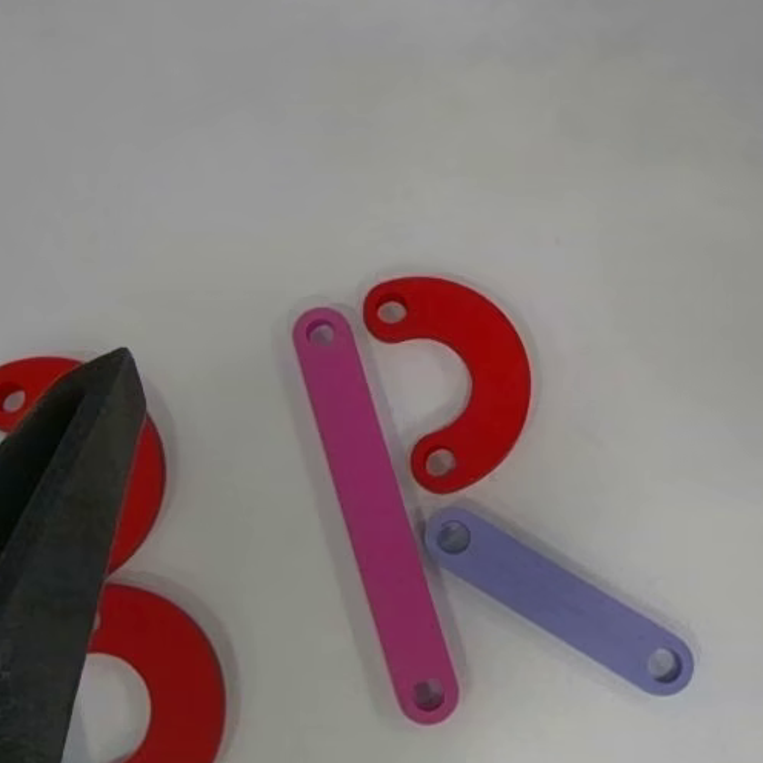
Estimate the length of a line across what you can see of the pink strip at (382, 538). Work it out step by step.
Real span ~ 13.1 cm
Edges: (316, 310), (436, 722)
Span in the image = sqrt((436 - 316)**2 + (722 - 310)**2) = 429 px
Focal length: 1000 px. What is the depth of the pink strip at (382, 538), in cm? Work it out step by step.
Distance from the camera = focal length * real span / span in the image = 1000 * 13.1 / 429 = 30.5 cm
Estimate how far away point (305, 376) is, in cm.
30.7
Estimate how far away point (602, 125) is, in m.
0.334
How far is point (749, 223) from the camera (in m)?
0.325
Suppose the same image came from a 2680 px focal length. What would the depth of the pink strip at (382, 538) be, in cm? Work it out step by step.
Distance from the camera = focal length * real span / span in the image = 2680 * 13.1 / 429 = 81.8 cm
